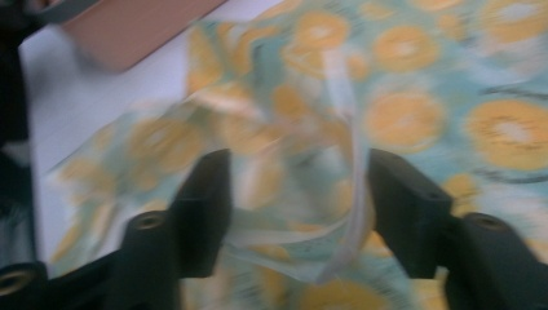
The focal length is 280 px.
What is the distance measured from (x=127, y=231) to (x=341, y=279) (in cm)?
13.2

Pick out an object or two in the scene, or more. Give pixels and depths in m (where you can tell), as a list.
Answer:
- pale strap (359,176)
- tray (129,25): 0.285 m

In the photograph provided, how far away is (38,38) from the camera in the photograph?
1.404 feet

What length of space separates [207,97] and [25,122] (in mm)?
269

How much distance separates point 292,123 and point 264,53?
72 mm

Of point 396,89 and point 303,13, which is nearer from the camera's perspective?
point 396,89

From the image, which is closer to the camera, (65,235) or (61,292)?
(61,292)

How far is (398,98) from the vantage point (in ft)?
0.65

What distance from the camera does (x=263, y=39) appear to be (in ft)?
0.79

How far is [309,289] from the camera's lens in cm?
16.4

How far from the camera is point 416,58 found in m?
0.21

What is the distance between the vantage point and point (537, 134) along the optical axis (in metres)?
0.16

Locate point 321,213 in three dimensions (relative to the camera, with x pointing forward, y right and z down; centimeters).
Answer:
(17.0, 2.9, 3.6)

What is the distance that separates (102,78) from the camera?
0.33 metres

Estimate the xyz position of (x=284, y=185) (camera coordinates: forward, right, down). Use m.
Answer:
(0.185, 0.007, 0.020)

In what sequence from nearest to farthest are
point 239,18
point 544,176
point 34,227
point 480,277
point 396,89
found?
point 480,277, point 544,176, point 396,89, point 34,227, point 239,18

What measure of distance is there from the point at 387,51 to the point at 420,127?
0.07 meters

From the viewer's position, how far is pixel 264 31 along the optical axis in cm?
25.2
